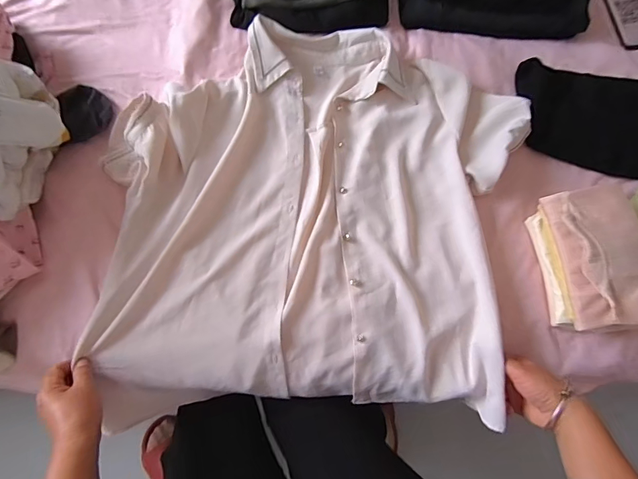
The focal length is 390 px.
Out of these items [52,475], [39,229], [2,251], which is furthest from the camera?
[39,229]

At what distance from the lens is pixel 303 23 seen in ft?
2.200

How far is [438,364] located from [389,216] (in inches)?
8.73

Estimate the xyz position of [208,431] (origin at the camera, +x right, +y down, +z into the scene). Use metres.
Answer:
(-0.155, 0.268, 0.550)

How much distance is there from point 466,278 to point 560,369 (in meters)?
0.176

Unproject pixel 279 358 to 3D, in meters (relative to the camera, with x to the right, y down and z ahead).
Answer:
(-0.054, 0.161, 0.535)

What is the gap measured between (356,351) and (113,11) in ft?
2.292

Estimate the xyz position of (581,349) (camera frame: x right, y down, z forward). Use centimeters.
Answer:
(37.0, 15.4, 55.5)

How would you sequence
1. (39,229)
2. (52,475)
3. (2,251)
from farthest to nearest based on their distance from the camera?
(39,229)
(2,251)
(52,475)

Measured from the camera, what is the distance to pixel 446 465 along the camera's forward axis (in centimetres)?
88.2

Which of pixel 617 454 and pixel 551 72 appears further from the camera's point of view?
pixel 551 72

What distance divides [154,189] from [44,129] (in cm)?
16.6

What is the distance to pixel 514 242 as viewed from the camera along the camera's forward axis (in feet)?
1.949

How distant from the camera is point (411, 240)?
0.581m

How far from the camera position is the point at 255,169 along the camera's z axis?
1.941 feet

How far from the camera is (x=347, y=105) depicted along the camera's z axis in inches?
24.91

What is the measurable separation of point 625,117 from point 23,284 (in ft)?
2.988

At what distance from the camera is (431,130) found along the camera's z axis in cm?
62.2

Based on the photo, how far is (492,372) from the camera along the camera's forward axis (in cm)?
51.3

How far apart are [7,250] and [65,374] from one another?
0.582 ft

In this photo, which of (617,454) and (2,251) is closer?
(617,454)

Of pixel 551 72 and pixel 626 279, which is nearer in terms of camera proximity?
pixel 626 279

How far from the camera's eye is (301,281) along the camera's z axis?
554 millimetres
